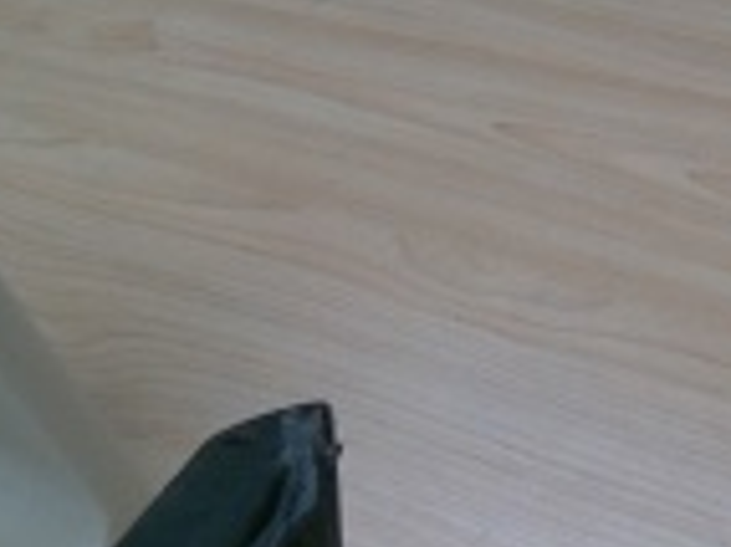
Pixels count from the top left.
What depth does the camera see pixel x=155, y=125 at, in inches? 17.6 in
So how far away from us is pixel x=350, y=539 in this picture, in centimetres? 27.2 cm
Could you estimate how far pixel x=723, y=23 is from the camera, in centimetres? 40.5 cm
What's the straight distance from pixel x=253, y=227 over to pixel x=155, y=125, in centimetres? 8.7 cm
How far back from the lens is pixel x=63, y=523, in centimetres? 27.6 cm
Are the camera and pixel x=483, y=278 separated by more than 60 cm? No
